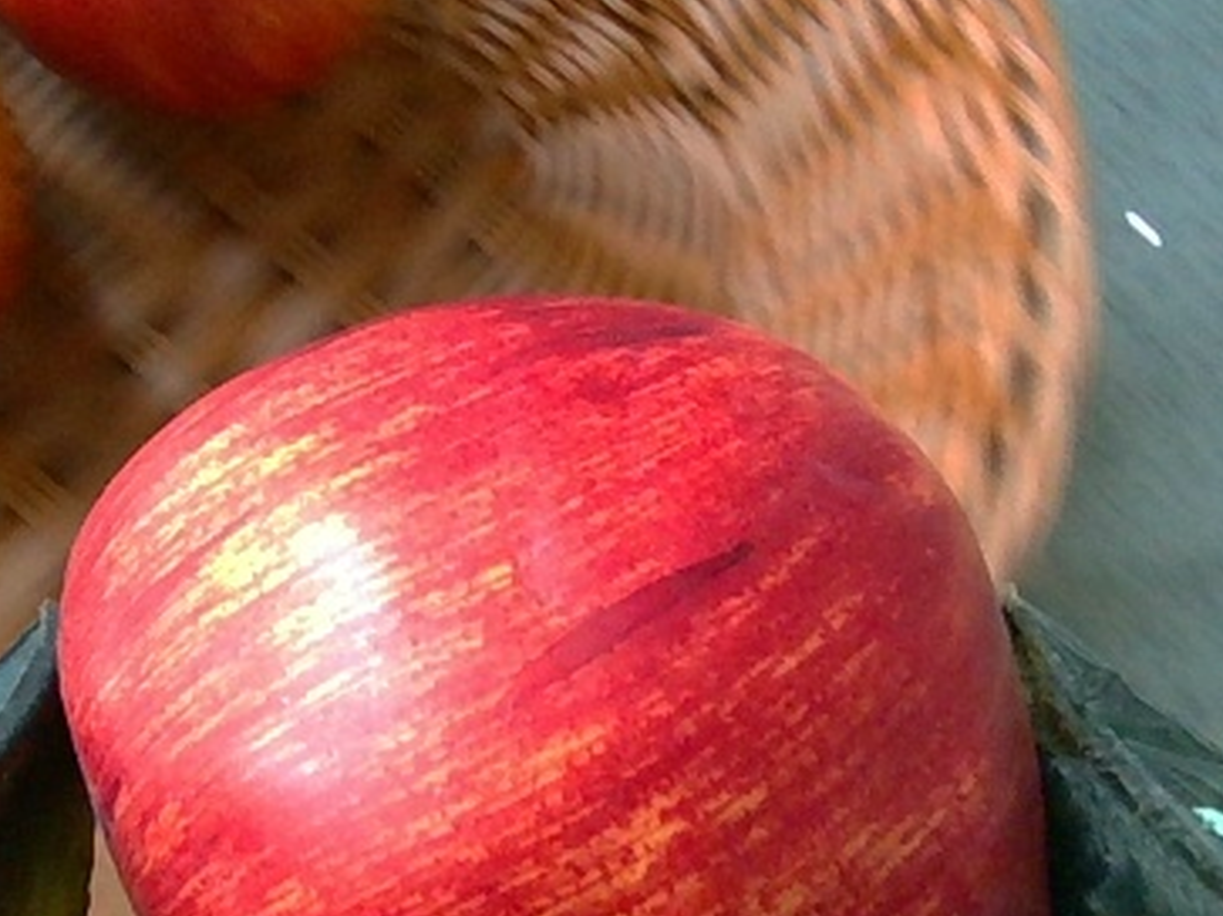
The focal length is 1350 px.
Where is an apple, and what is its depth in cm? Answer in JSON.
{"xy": [544, 702], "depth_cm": 6.8}
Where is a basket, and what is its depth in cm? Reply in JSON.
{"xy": [709, 48], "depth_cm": 21.9}
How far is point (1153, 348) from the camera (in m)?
0.261
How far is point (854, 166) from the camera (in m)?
0.202
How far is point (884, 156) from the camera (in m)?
0.197
